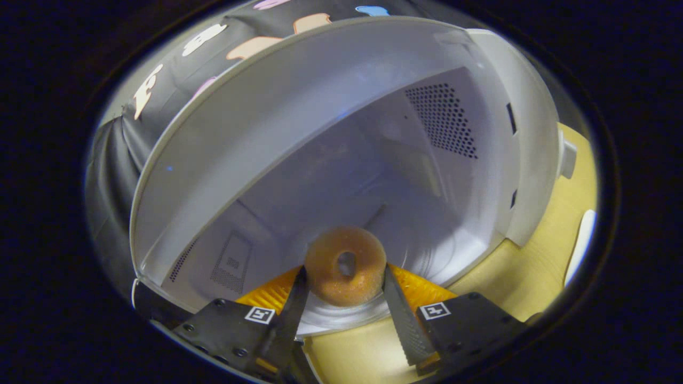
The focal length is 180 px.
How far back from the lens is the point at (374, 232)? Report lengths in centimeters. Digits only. 22
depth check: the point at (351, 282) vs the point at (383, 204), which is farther point at (383, 204)
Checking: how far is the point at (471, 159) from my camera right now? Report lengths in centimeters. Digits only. 9
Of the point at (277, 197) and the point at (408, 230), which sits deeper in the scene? point at (277, 197)
